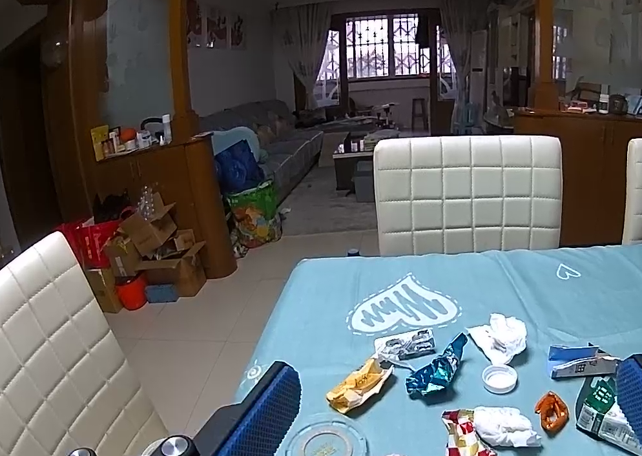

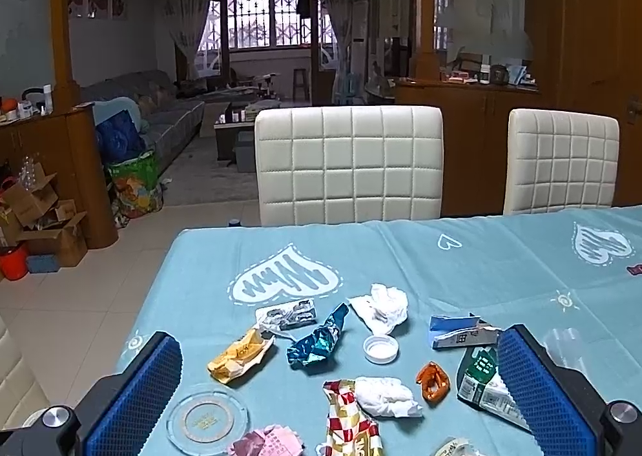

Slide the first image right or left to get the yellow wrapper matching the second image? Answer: Left.
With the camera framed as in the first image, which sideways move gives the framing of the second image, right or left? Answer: Right.
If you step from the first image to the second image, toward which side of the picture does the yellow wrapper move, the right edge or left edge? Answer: Left edge.
